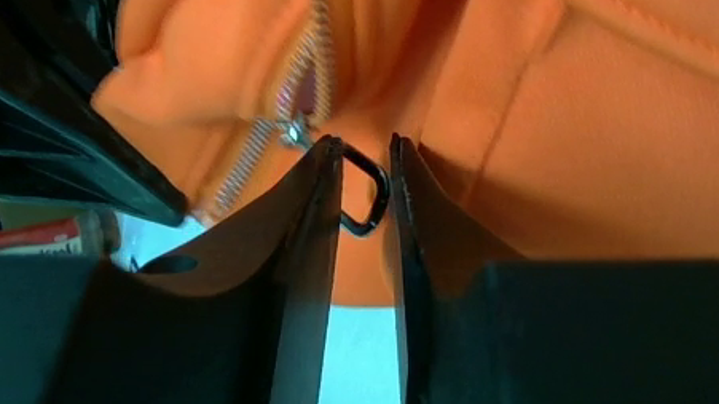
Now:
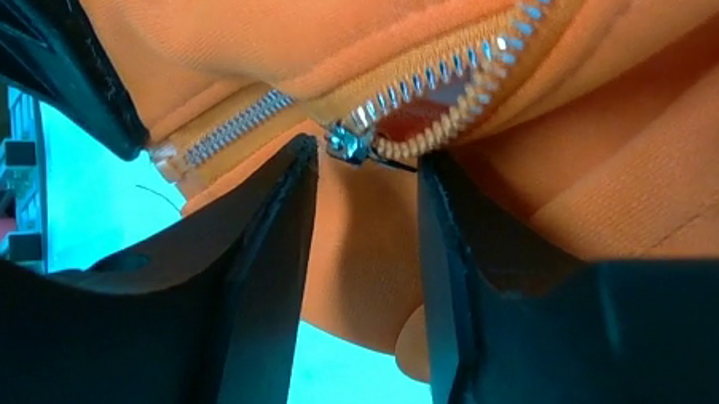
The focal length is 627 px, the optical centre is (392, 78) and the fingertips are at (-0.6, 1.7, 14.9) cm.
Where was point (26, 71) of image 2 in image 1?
[80, 190]
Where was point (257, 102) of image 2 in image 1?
[249, 136]
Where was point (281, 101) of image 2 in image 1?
[264, 127]
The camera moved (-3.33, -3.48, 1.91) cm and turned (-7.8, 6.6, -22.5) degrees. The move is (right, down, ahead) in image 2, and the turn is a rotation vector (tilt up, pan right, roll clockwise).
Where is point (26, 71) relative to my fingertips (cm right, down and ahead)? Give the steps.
In image 1: (80, 190)
Lens distortion: small
Without the rotation = (80, 190) rotated by (7.8, -6.6, 22.5) degrees = (-18, -40)
Parallax in y = -40 - 71 = -111 px
Pixels from centre = -40 - 78 = -118 px
Depth = (focal length · move down - pixels from centre · move ahead) / parallax = (627 · (-3.48) - (-118) · 1.91) / (-111) = (-2181.96 - (-225.38)) / (-111) = -1956.58 / (-111) = 17.6 cm
Right of the camera ≈ -10.4 cm
Down from the camera ≈ -0.2 cm
Offset = (right, down, depth) - fingertips = (-10.4, -0.2, 17.6) - (-0.6, 1.7, 14.9) = (-9.8, -1.9, 2.7) cm
Would the fingertips close on that exact spot? no
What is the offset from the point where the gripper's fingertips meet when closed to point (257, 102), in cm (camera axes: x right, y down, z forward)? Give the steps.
In image 1: (249, 136)
Lens distortion: small
Without the rotation = (249, 136) rotated by (7.8, -6.6, 22.5) degrees = (177, -23)
Parallax in y = -23 - 102 = -125 px
Pixels from centre = -23 - 78 = -101 px
Depth = (focal length · move down - pixels from centre · move ahead) / parallax = (627 · (-3.48) - (-101) · 1.91) / (-125) = (-2181.96 - (-192.91)) / (-125) = -1989.05 / (-125) = 15.9 cm
Right of the camera = (x - centre x) · depth / focal length = (257 - 392) · 15.9 / 627 = -3.4 cm
Down from the camera = (y - centre y) · depth / focal length = (102 - 78) · 15.9 / 627 = 0.6 cm
Offset = (right, down, depth) - fingertips = (-3.4, 0.6, 15.9) - (-0.6, 1.7, 14.9) = (-2.8, -1.1, 1.0) cm
Would the fingertips close on that exact spot? maybe
